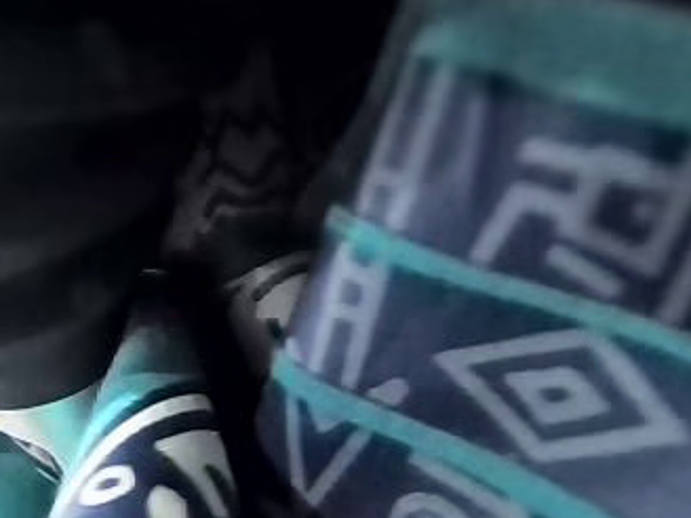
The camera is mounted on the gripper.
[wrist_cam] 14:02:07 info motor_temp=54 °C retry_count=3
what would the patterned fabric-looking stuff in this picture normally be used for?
patterned fabric like this is usually used for clothing, covers or decoration.
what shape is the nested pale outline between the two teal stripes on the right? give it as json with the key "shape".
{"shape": "diamond"}
Estimate the camera's range to the surface at [49, 148].
around 7 cm
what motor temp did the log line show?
54 °c
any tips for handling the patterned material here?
if it's fabric as it looks, grip it gently and lift slowly so it doesn't snag or stretch.
From the camera, how far is the teal cloth at [561, 394]?
around 8 cm
